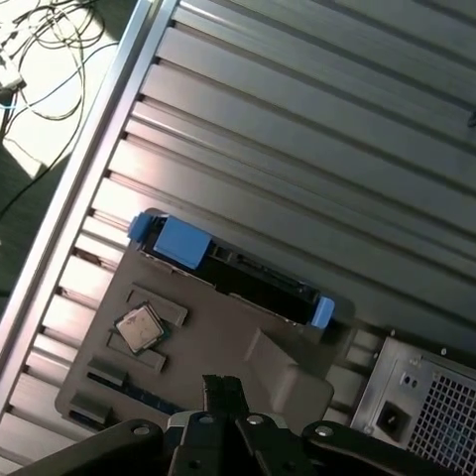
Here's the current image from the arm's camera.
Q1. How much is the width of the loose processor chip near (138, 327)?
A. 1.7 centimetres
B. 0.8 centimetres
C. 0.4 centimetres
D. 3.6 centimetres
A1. D

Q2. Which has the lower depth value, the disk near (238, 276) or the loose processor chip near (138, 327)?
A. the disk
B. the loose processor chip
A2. A

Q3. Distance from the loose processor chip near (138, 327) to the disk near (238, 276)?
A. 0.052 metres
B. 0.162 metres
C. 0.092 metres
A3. B

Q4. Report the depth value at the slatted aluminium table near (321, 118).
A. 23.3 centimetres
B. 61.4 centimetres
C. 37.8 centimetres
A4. C

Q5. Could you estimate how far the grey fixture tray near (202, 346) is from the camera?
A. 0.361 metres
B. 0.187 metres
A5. A

